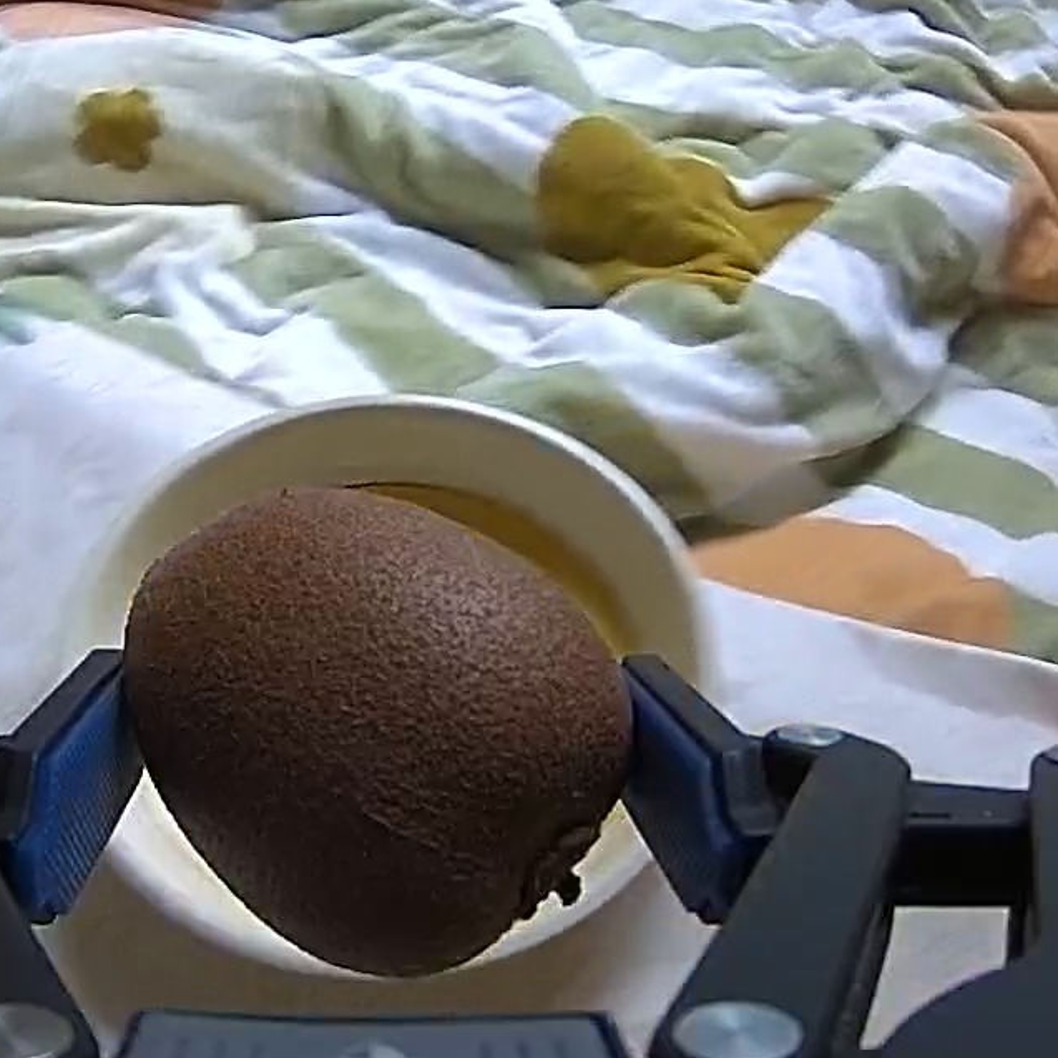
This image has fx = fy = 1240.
Does the width of the brown kiwi fall short of 0.09 metres? Yes or no? -> yes
i need to know: does the cream ceramic bowl located at (512, 460) go farther from the camera or closer to the camera when it's moved to the brown kiwi? -> closer
